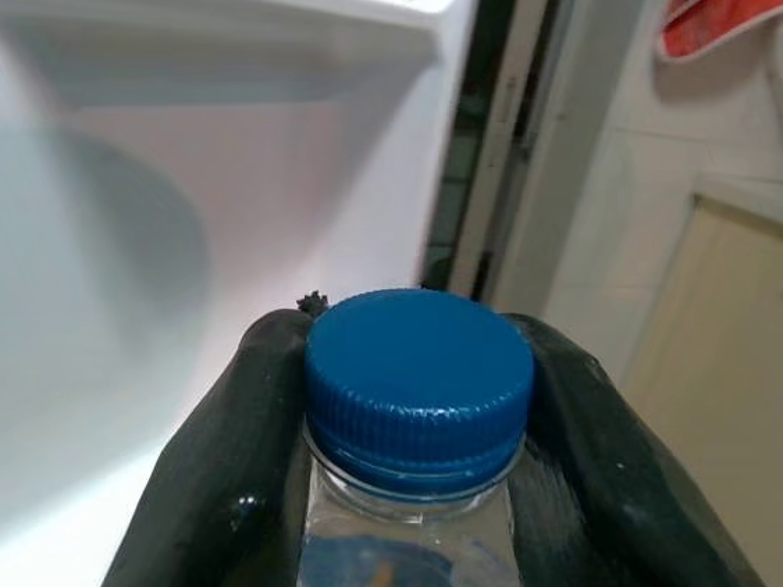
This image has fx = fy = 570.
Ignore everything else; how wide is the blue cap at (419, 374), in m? about 0.027 m
